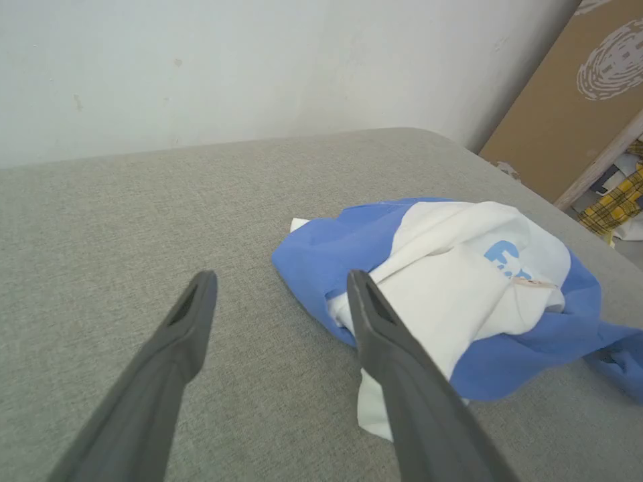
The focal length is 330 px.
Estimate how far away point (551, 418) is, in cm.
20.9
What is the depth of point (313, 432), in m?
0.165
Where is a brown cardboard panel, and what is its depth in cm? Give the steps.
Position in the image: (597, 80)
Opposite edges: (558, 38), (638, 111)
Apparent size = √((638 − 558)² + (111 − 38)²) = 108 px
Actual size ≈ 23.1 cm
Distance from the camera = focal length × actual size / apparent size = 330 × 23.1 / 108 = 70.6 cm
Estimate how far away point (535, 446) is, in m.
0.193
